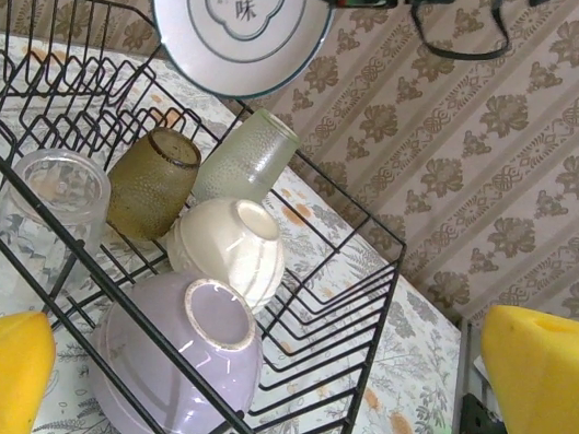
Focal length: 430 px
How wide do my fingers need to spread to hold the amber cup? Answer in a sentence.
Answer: It's about 0.065 meters across.
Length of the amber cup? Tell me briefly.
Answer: Roughly 0.098 meters.
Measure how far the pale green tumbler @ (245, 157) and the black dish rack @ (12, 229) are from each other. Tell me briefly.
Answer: Around 0.244 meters.
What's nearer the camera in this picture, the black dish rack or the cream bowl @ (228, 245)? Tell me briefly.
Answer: Should be the black dish rack.
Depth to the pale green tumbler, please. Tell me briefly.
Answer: Somewhere near 0.443 meters.
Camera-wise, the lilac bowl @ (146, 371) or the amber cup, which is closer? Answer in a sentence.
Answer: The lilac bowl is nearer.
